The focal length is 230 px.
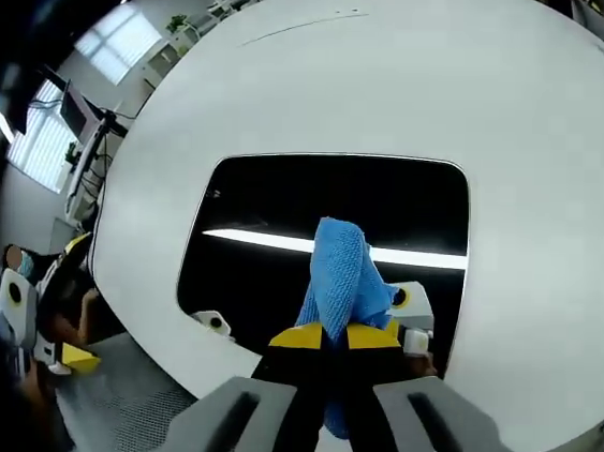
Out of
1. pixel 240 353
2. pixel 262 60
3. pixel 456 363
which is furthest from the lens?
pixel 262 60

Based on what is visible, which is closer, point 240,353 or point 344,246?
point 344,246

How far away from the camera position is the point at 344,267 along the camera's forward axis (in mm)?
99

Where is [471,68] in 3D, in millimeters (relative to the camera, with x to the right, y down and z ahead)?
(181, -176, 148)

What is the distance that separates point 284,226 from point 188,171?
0.175 m

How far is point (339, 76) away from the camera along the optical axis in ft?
0.684

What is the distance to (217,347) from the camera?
0.526 feet

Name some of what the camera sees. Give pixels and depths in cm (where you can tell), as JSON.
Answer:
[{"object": "mirror", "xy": [286, 205]}, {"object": "blue cloth", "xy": [338, 273], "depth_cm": 9.8}]

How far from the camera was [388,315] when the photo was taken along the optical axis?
101mm

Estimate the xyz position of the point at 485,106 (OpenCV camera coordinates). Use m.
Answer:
(0.162, -0.109, 0.131)

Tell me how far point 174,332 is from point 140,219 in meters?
0.191

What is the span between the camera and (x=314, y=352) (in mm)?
75

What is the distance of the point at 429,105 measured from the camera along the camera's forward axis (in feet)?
0.504

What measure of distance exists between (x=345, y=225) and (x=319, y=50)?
0.281 metres

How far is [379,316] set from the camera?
9.7 cm

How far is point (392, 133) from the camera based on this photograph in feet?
0.521

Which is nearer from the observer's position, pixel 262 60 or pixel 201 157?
pixel 201 157
